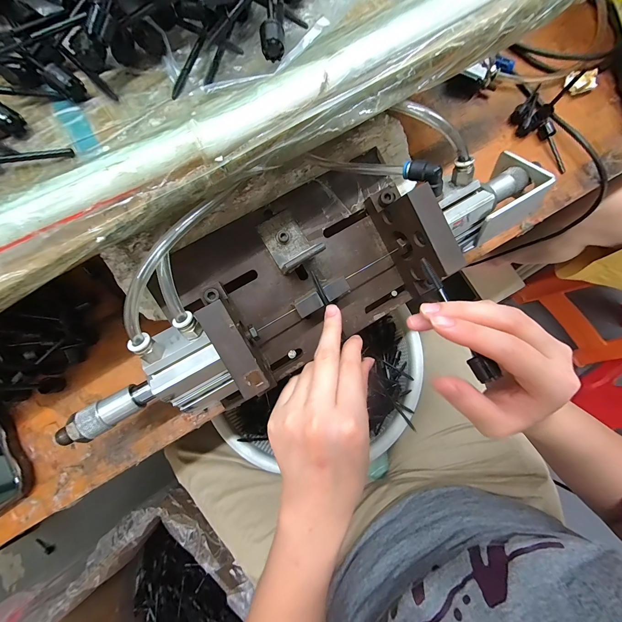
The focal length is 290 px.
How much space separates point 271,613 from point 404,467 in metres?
0.270

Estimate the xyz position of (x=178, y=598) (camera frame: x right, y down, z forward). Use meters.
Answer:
(-0.289, 0.629, 0.637)

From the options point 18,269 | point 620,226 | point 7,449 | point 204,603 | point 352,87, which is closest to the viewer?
point 18,269

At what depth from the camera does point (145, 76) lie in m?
0.199

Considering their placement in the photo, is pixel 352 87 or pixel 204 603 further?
pixel 204 603

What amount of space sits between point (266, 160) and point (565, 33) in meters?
0.519

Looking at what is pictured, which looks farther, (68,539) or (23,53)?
(68,539)

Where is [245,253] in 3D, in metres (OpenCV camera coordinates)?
(-0.060, -0.053, 0.267)

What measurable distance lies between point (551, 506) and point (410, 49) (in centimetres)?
50.7

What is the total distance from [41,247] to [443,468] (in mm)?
479

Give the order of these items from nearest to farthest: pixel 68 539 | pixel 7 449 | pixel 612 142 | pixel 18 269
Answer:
pixel 18 269, pixel 7 449, pixel 612 142, pixel 68 539

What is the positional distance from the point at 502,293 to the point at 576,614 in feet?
2.770

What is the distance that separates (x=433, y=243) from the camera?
219mm

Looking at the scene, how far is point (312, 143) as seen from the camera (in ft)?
0.661

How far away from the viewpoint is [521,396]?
0.188m

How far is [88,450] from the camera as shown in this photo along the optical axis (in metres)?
0.276

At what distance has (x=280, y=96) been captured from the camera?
0.178 meters

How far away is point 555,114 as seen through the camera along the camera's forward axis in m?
0.356

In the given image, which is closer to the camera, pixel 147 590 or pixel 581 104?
pixel 581 104

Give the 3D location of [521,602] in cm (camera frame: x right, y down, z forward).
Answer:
(13.7, 19.0, 19.0)

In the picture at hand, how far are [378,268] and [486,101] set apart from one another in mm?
284

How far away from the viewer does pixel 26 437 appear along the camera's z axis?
275 millimetres

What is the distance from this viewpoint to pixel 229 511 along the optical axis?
405mm
